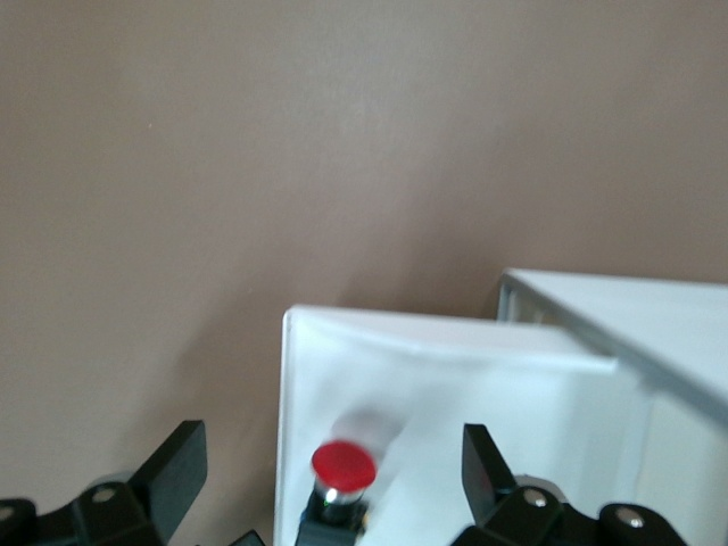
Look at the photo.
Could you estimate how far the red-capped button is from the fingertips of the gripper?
Estimated at 106mm.
